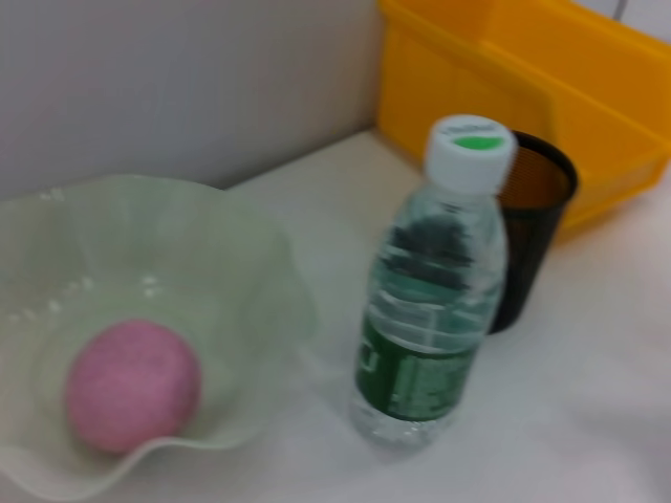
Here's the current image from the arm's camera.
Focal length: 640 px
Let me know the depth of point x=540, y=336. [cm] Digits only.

41.1

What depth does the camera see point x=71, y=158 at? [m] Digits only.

0.419

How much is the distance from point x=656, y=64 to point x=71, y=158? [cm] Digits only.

41.9

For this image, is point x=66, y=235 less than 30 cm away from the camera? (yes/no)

no

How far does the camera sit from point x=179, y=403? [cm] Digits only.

32.0

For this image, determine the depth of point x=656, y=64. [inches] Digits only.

18.6

